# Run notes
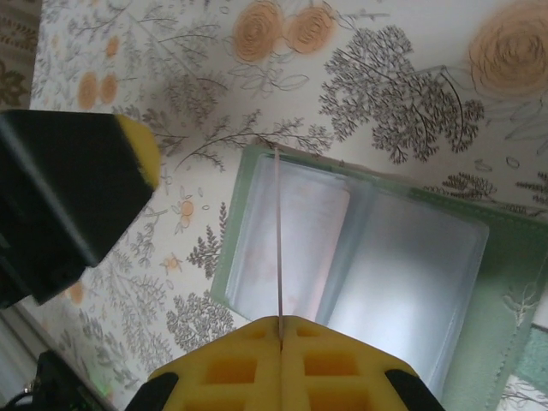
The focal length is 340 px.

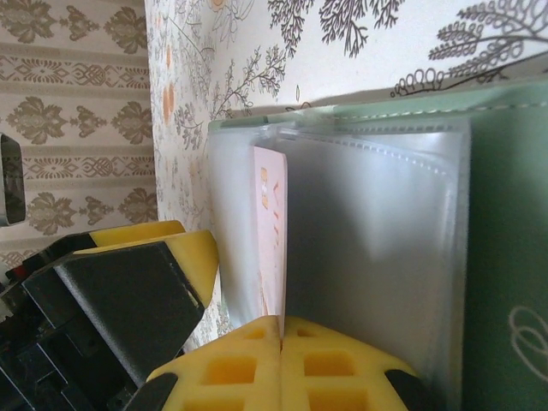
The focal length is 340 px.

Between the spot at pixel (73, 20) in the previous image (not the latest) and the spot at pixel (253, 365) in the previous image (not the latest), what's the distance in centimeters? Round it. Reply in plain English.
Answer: About 43 cm.
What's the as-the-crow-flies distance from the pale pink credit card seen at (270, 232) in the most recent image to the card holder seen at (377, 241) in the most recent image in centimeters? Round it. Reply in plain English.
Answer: They're about 4 cm apart.
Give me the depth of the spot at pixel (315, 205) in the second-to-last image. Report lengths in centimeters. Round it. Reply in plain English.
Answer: It's about 18 cm away.
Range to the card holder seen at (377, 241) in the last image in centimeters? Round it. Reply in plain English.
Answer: 7 cm or so.
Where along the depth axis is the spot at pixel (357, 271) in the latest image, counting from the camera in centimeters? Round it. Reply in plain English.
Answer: About 8 cm from the camera.
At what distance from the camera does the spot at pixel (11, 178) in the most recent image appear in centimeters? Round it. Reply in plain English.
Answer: Approximately 15 cm.
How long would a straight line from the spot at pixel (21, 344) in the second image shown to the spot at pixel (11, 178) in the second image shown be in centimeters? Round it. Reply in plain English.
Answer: It comes to 8 cm.
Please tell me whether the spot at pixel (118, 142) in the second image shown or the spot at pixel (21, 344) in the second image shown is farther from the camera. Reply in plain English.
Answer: Probably the spot at pixel (118, 142) in the second image shown.
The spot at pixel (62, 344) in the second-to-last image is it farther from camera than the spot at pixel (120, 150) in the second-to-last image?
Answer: yep
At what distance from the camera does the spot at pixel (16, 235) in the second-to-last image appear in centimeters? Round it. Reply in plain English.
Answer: The camera is 11 cm from the spot at pixel (16, 235) in the second-to-last image.
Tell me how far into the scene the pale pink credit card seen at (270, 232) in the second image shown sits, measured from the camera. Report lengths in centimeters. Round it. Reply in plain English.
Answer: Roughly 11 cm from the viewpoint.
